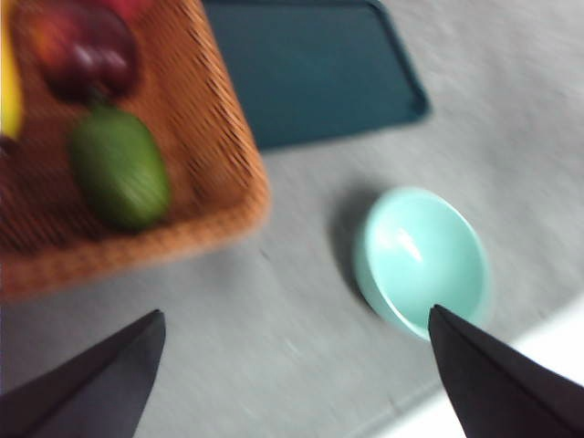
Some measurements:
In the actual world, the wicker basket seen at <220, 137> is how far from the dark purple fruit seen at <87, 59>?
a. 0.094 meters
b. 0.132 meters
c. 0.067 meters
a.
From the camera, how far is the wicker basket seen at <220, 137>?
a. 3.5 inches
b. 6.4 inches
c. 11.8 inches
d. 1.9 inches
c.
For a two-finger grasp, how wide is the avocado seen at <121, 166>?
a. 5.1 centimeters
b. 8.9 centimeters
a.
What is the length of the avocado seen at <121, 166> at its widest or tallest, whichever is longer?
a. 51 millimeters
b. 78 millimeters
b.
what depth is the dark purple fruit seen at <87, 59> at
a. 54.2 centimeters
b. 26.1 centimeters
b.
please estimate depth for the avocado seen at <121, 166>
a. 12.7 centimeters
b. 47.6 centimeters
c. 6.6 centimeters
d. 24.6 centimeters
d.
